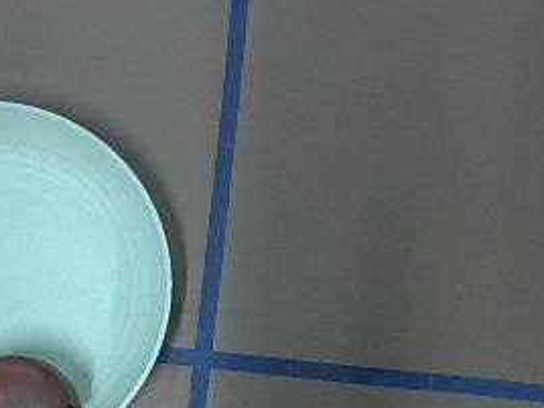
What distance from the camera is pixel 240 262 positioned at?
21.11 inches

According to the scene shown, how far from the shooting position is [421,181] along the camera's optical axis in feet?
1.80

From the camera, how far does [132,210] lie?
52.0 centimetres

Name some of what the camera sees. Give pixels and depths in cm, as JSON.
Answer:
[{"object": "plate", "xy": [25, 185], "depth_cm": 53.0}]

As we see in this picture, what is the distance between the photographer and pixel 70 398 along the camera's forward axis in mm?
488

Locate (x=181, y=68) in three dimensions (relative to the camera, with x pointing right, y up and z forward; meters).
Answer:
(-0.052, 0.078, 0.548)

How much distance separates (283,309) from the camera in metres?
0.54

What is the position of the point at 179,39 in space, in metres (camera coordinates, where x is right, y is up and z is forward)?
(-0.054, 0.095, 0.550)

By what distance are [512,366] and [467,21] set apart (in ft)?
0.66

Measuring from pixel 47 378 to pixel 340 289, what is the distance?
0.17 meters

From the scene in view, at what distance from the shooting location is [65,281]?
0.53 metres

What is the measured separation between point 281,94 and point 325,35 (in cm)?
4.3

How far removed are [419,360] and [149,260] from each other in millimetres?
164

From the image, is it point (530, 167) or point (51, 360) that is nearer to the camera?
point (51, 360)

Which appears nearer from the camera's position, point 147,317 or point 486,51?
point 147,317

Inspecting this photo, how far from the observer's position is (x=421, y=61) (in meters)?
0.56

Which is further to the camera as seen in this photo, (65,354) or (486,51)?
(486,51)

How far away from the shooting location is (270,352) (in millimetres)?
531
